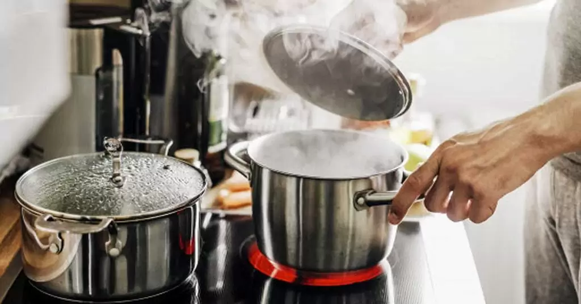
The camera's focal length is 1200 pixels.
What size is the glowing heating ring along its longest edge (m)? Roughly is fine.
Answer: 0.2 meters
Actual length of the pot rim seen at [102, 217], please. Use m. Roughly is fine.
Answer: 0.2 meters
